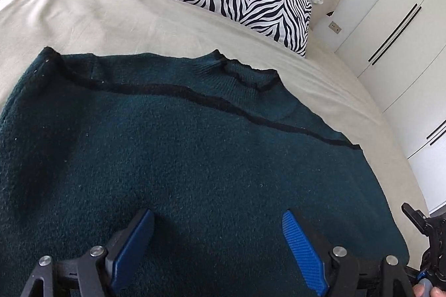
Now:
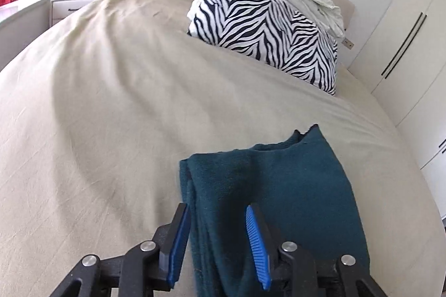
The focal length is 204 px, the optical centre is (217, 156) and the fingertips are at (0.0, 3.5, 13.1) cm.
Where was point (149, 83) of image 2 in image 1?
[64, 15]
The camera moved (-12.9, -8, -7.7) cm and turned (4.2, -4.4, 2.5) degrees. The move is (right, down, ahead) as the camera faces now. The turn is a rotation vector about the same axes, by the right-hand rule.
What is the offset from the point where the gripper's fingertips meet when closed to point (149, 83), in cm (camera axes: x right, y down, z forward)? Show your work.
In image 1: (64, 15)
Lens distortion: too large to triangulate
Depth ≈ 30.5 cm
Right of the camera ≈ -11.2 cm
Down from the camera ≈ -12.0 cm
Offset = (right, down, depth) - fingertips = (-11.2, -12.0, 30.5) - (0.0, 3.5, 13.1) = (-11.2, -15.5, 17.4) cm
Would the fingertips close on that exact spot? no
